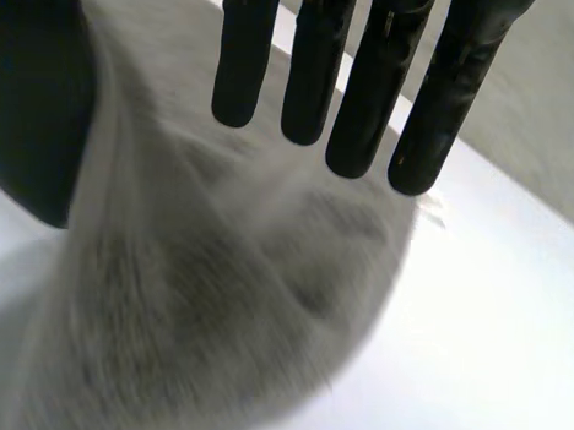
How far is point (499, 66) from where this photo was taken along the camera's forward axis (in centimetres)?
57.3

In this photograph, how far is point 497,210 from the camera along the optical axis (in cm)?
48.7

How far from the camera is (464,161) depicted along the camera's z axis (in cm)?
55.4

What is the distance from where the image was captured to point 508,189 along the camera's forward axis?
55.9 centimetres

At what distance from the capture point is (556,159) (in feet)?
1.914

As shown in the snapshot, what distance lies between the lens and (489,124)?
0.599m

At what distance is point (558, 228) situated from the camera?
0.544 metres

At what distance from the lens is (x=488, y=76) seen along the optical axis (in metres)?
0.582
